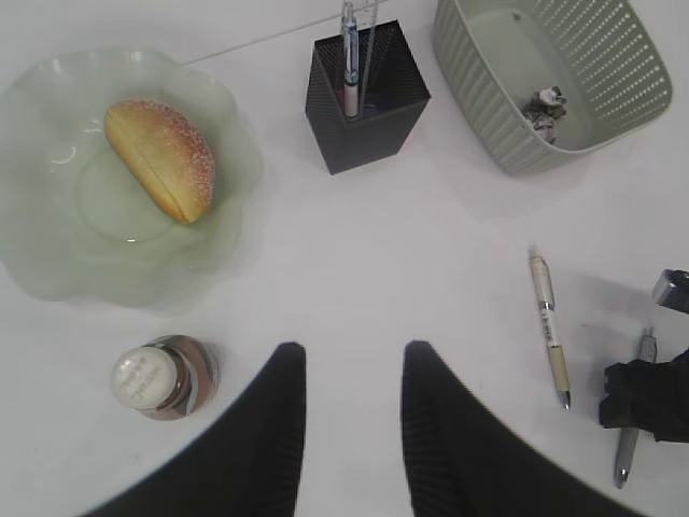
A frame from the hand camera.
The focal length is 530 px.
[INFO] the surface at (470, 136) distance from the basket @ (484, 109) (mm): 54
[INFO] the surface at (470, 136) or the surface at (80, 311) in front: surface at (80, 311)
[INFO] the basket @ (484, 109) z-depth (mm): 474
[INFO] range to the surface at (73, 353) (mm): 428
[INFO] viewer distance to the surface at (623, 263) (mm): 515
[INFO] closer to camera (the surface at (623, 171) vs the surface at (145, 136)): surface at (145, 136)
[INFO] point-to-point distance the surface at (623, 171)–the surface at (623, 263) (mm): 95
